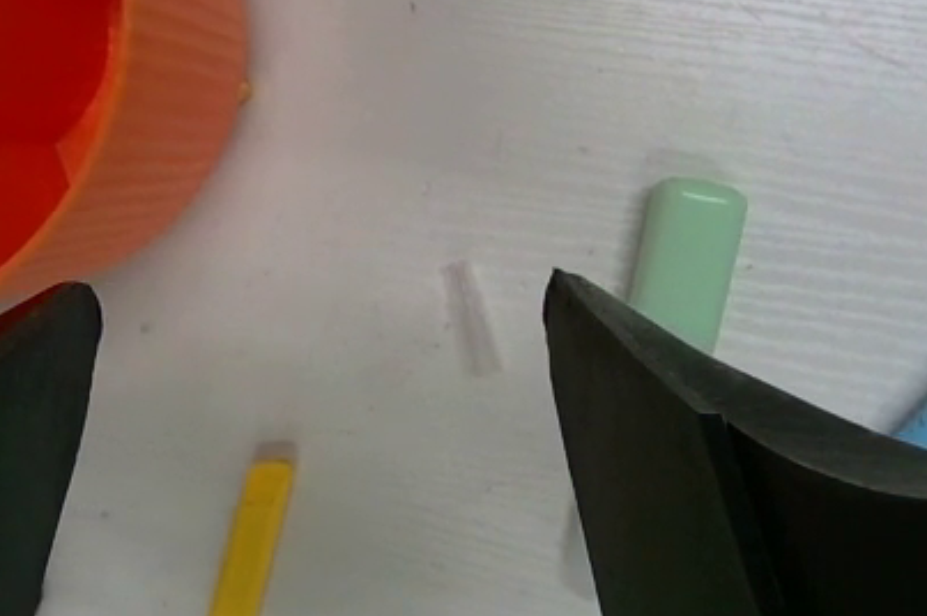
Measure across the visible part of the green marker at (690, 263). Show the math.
Actual size: about 2.4 cm
Edge pixels: (638, 253), (733, 272)
Size in the image = sqrt((733 - 638)^2 + (272 - 253)^2) = 97 px
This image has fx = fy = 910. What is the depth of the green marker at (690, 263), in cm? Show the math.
Depth = focal length * actual size / size in the image = 910 * 2.4 / 97 = 22.5 cm
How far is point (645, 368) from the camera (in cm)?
9.9
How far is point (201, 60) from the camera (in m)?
0.22
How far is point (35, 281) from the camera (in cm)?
20.7
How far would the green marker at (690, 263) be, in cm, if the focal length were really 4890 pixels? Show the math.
Depth = focal length * actual size / size in the image = 4890 * 2.4 / 97 = 121.0 cm
